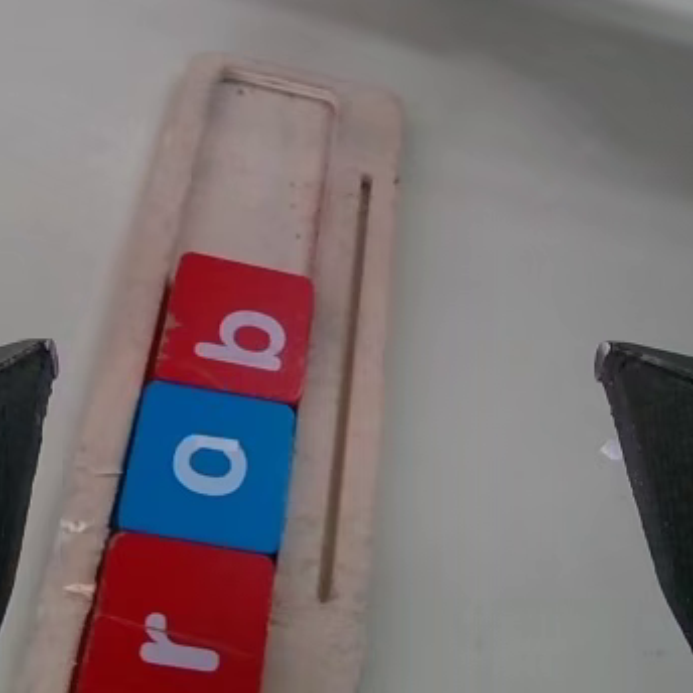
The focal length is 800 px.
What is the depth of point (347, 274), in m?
0.181
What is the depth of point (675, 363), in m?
0.084
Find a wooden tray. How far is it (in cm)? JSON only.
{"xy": [361, 430], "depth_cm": 16.1}
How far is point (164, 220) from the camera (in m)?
0.181
